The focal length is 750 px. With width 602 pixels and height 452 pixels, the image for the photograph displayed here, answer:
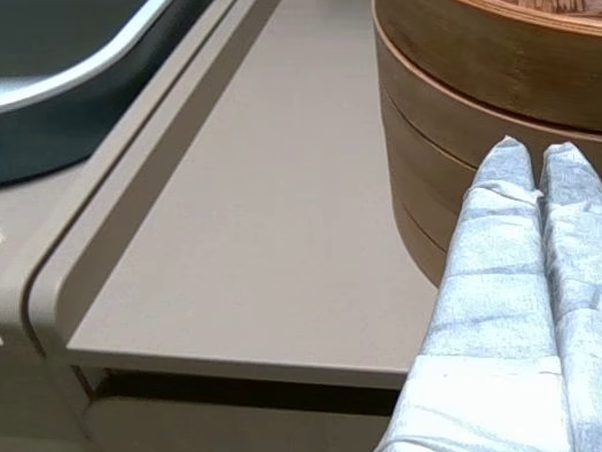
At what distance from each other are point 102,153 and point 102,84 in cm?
5.5

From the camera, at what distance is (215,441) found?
410 millimetres

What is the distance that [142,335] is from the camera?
0.385 meters

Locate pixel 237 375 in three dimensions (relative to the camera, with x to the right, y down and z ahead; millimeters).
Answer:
(-27, 70, 369)

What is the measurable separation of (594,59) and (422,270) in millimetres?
165

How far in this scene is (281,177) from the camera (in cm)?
45.3

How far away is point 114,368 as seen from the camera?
1.339 ft

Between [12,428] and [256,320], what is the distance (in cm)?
17.2

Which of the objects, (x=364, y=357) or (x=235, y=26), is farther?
(x=235, y=26)

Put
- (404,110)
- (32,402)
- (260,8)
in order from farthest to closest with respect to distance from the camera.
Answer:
(260,8), (32,402), (404,110)

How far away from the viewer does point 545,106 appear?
0.841ft

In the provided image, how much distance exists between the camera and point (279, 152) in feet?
1.551

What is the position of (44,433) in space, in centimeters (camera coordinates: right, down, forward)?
(-13.7, 11.4, 45.7)

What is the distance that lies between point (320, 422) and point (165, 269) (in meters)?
0.114

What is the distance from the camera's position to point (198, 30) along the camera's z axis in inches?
22.33

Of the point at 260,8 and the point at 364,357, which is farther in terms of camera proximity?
the point at 260,8

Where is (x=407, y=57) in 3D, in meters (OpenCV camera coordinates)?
(0.043, -0.069, 0.302)

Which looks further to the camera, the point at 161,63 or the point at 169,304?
the point at 161,63

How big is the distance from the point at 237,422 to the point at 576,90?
241mm

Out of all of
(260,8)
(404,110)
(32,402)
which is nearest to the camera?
(404,110)

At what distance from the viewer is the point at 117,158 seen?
0.459 m

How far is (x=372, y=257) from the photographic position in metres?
0.392

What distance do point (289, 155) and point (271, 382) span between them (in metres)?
0.149
